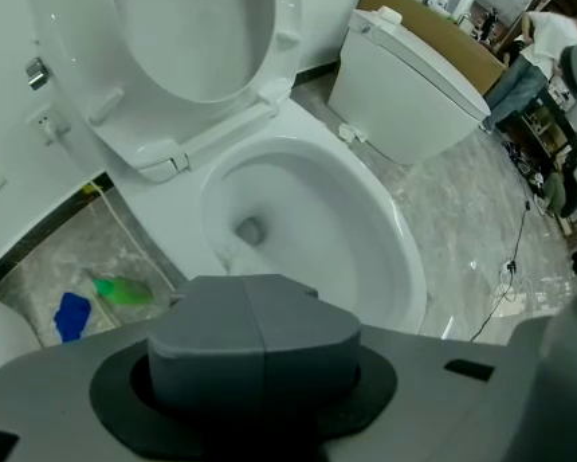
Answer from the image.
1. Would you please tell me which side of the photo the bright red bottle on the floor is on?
The bottle-like item on the floor is actually green rather than red, and it is on the left side.
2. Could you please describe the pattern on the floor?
Grey, marble-like veining
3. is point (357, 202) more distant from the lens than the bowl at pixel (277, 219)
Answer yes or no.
no
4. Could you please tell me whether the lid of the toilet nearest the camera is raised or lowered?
The lid of the nearest toilet is raised.
